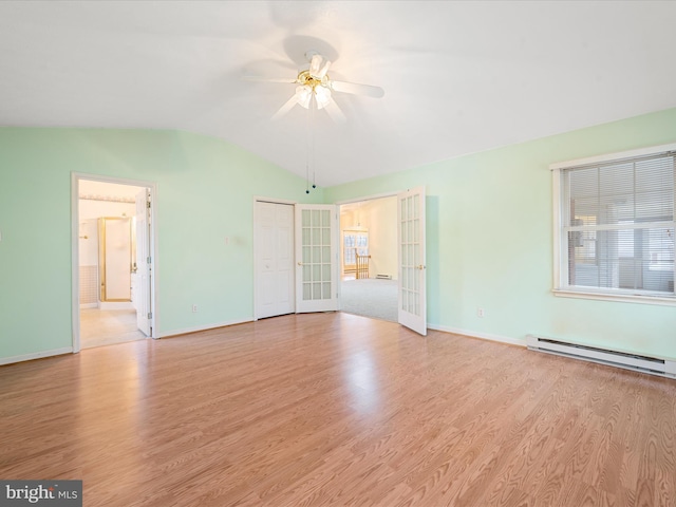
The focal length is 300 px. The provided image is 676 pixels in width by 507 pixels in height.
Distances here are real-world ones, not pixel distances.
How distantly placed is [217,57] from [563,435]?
156 inches

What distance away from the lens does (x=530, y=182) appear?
143 inches

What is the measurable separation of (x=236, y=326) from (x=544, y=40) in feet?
16.5

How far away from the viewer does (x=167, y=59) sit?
2.66m

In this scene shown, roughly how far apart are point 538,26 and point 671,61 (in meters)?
1.19

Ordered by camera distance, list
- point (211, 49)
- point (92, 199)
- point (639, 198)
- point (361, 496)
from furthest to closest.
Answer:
point (92, 199)
point (639, 198)
point (211, 49)
point (361, 496)

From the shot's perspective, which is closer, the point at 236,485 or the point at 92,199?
the point at 236,485

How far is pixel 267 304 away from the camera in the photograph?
18.2ft

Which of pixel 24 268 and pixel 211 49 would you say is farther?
pixel 24 268

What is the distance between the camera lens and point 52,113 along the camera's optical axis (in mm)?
3189

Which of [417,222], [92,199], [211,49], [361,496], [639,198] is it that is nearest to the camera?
[361,496]

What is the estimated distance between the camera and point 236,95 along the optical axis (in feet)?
11.2

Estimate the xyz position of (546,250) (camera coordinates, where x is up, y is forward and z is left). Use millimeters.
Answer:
(31, 3533, -2433)

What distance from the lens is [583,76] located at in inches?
104

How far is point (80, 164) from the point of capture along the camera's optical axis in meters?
3.69

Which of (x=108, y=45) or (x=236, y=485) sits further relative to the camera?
(x=108, y=45)

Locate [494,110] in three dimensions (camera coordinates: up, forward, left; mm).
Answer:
(1534, 3246, -1681)

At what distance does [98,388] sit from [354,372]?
7.72ft

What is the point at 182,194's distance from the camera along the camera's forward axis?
446 centimetres

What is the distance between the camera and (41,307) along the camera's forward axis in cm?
348

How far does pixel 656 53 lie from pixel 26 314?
644cm

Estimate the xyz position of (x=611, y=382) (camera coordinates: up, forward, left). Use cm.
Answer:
(-117, 274, -247)

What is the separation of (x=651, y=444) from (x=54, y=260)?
5.66m
